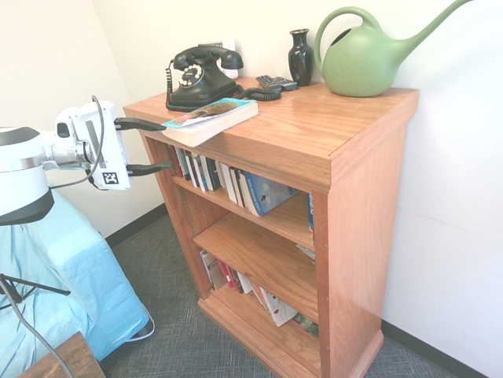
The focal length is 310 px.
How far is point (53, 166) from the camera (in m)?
0.649
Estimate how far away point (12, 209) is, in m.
0.563
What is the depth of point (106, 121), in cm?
62.0
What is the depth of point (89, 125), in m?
0.626
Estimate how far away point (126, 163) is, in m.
0.707
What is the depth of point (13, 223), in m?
0.573
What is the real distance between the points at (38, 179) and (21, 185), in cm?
3.0
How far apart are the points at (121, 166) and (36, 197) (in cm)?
16.7
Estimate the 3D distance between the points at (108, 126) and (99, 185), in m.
0.152
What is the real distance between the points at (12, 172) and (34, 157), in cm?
4.4
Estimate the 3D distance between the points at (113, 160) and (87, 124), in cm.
8.8
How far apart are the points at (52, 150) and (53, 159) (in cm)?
1.9
